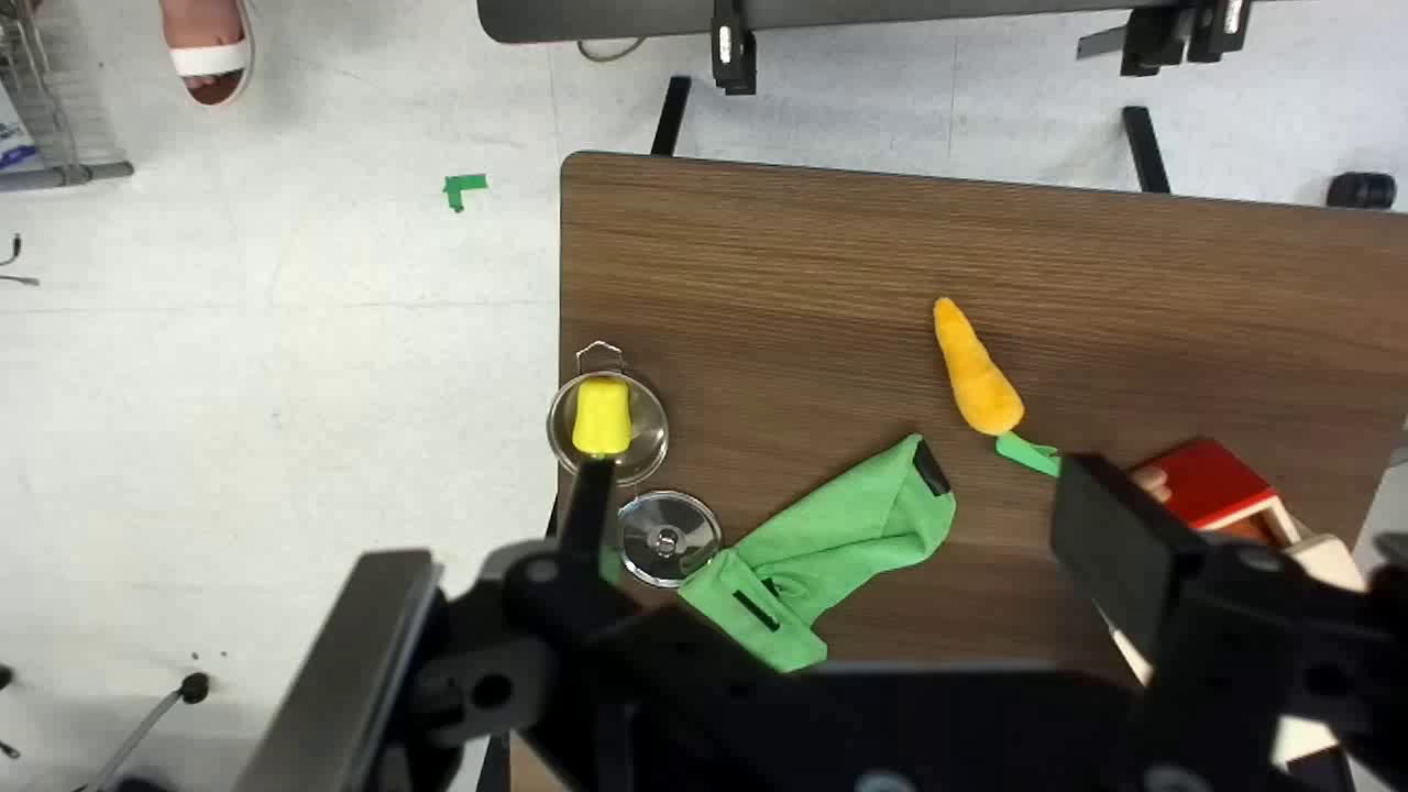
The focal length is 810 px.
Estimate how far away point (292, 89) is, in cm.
146.8
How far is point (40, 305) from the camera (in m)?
1.71
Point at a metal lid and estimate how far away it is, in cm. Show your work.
Pixel: (672, 537)
Endpoints: (635, 499), (696, 571)
Size in pixels = √((696 - 635)² + (571 - 499)²) = 94 px
True size ≈ 8.5 cm
Distance = focal length · true size / size in pixels = 810 · 8.5 / 94 = 73.2 cm
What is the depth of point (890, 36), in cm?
127.6
